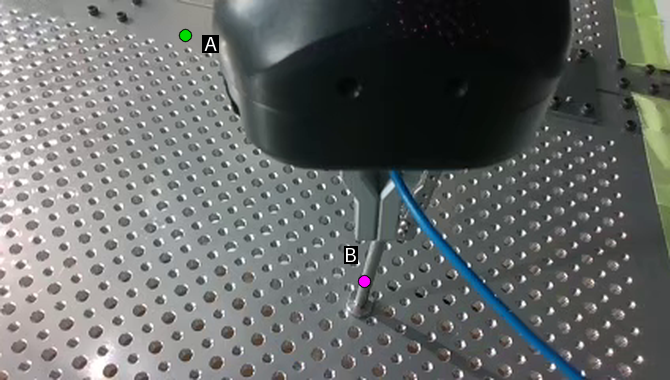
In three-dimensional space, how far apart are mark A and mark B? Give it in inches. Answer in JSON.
{"result_in": 12.7}
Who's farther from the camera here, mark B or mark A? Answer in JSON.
{"result": "mark A"}
